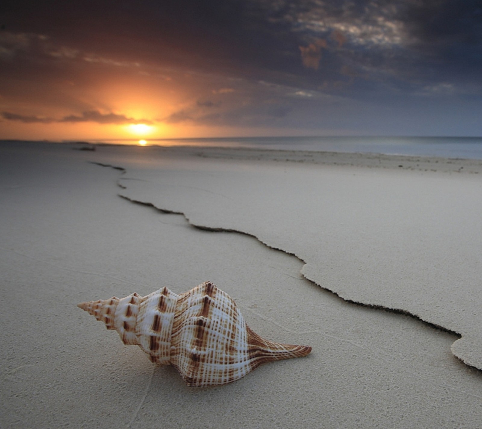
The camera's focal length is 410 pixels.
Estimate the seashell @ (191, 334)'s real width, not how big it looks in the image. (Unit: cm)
approx. 5.4 centimeters
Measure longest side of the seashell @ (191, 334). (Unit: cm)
approx. 12.5 centimeters
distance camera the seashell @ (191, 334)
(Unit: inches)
approx. 8.5 inches
